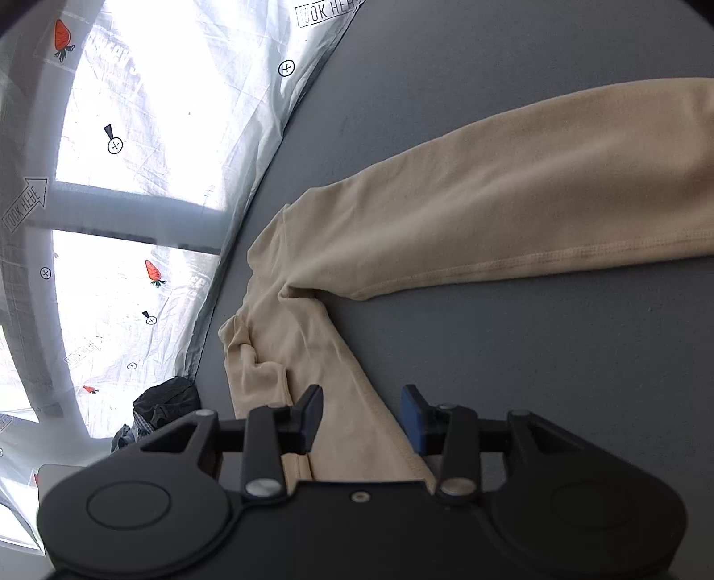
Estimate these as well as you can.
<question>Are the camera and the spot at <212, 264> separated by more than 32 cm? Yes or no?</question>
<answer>yes</answer>
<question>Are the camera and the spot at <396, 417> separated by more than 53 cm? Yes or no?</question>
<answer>no</answer>
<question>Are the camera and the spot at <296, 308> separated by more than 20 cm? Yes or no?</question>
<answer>yes</answer>
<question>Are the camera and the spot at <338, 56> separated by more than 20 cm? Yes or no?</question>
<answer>yes</answer>
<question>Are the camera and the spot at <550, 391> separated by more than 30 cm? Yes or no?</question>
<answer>no</answer>
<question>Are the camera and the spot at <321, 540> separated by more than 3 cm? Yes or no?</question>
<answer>yes</answer>
